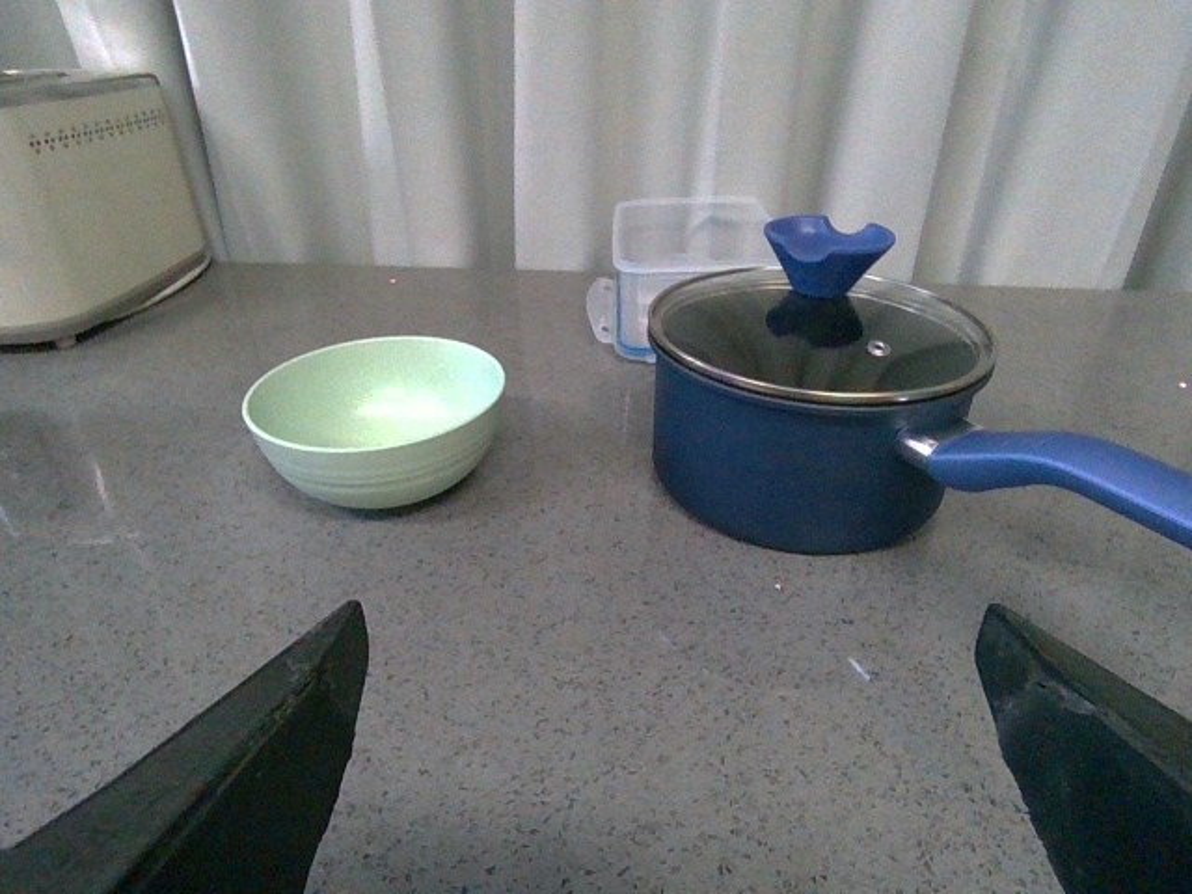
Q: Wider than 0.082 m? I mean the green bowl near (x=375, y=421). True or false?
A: True.
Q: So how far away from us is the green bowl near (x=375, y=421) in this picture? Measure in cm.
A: 44.7 cm.
